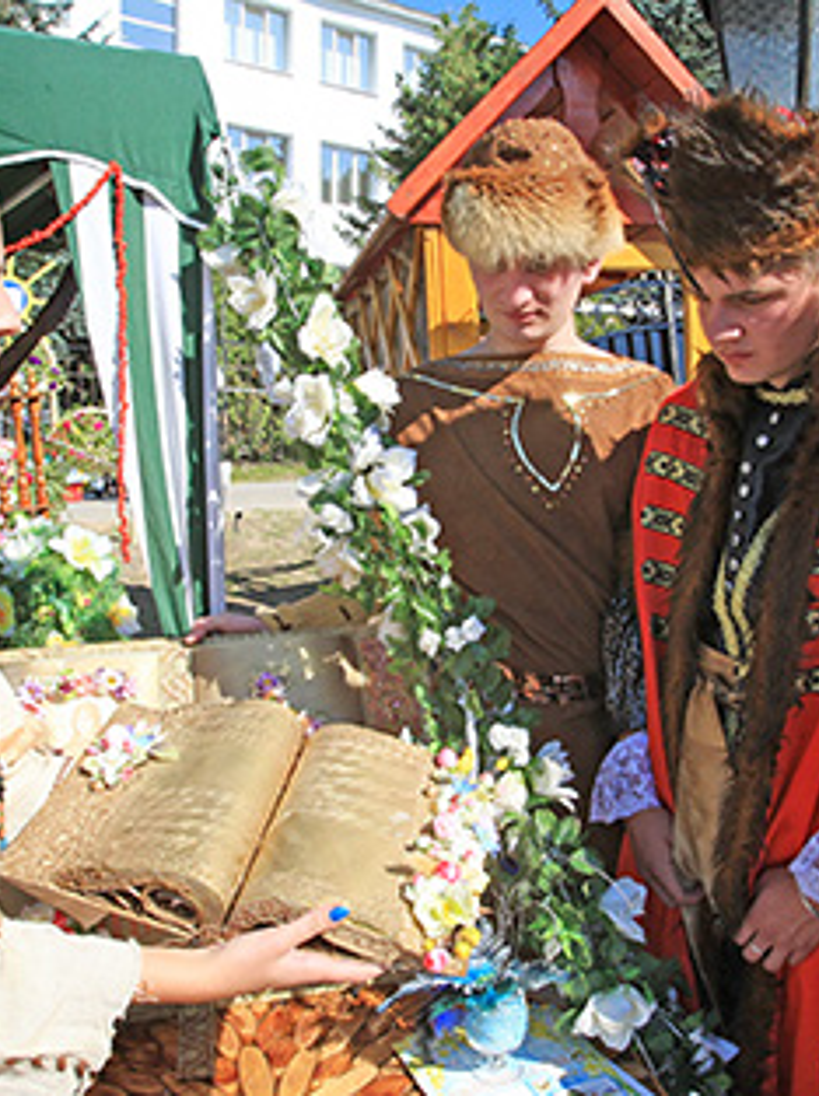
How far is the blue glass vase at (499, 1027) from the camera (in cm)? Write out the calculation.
Edge pixels: (495, 987), (495, 1070)
True size ~ 11.9 cm
Size in the image = 1070 - 987 = 83 px
Focal length ~ 1050 px
Depth = focal length * true size / size in the image = 1050 * 11.9 / 83 = 150.5 cm
